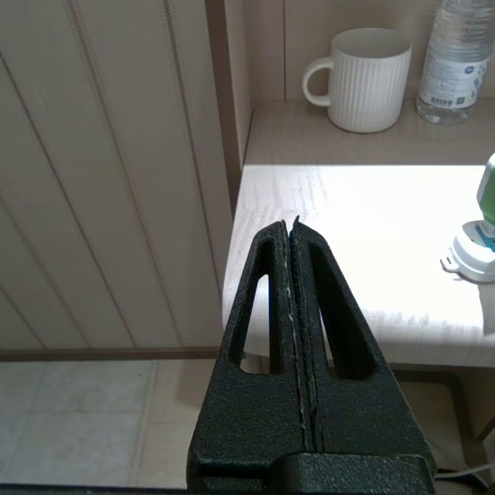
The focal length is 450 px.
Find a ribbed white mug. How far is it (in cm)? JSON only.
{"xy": [368, 104], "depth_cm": 51.2}
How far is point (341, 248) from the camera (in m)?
0.413
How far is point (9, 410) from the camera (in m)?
1.122
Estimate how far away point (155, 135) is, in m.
0.697
